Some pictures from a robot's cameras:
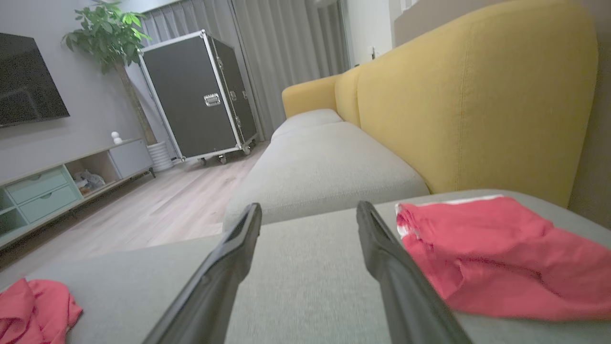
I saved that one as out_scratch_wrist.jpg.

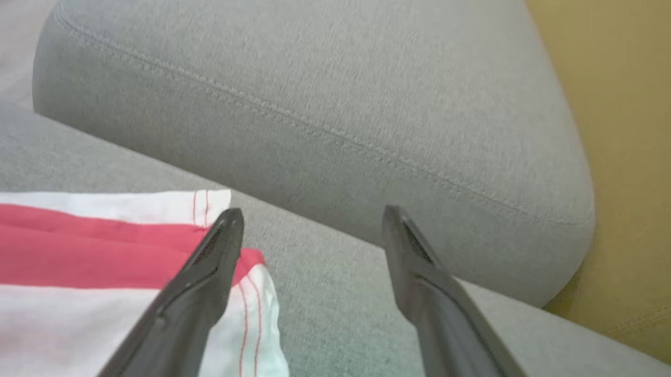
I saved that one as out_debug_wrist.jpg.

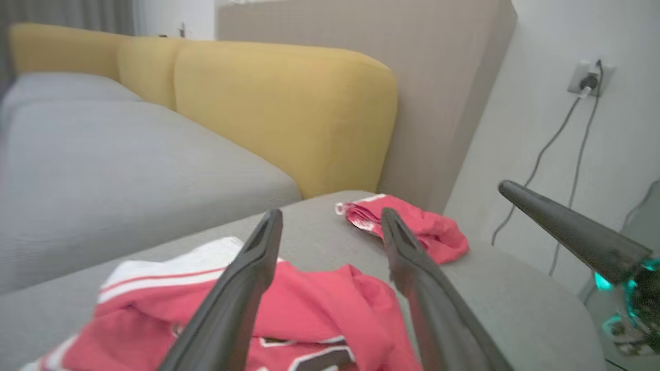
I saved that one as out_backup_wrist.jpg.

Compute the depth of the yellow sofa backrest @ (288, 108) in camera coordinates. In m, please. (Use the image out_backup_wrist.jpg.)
0.72

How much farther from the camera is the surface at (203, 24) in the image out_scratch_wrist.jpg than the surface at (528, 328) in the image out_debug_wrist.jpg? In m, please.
2.85

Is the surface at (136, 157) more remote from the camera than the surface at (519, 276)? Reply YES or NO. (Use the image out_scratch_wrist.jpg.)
YES

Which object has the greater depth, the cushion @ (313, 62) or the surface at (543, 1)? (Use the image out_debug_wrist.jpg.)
surface at (543, 1)

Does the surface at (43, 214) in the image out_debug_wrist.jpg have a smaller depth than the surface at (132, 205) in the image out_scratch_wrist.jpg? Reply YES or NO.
YES

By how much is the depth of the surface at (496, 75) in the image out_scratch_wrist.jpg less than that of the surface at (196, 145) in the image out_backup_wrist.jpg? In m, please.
0.27

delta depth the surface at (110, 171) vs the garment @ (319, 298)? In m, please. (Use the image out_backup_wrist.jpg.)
0.29

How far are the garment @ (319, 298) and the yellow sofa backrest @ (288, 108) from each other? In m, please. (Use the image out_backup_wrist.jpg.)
0.63

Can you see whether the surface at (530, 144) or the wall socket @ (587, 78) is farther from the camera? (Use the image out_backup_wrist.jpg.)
surface at (530, 144)

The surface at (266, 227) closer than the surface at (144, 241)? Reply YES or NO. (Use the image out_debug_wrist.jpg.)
NO

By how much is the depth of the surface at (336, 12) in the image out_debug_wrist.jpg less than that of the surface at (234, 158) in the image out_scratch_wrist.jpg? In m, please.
2.44

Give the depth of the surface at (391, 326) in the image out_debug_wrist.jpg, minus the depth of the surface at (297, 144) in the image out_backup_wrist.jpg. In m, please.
-0.56

